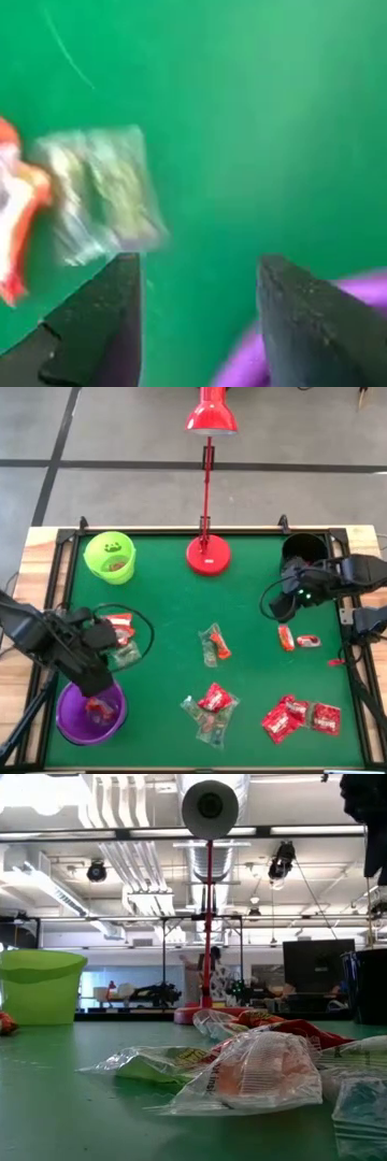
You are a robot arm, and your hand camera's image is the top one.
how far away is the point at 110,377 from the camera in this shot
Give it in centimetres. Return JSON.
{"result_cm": 6.8}
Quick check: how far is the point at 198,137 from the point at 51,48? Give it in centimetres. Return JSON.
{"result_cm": 10.2}
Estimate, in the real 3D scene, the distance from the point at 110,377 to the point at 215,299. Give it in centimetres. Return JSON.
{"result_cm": 26.2}
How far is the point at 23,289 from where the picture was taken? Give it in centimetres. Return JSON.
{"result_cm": 31.8}
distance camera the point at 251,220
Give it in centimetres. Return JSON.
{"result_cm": 32.7}
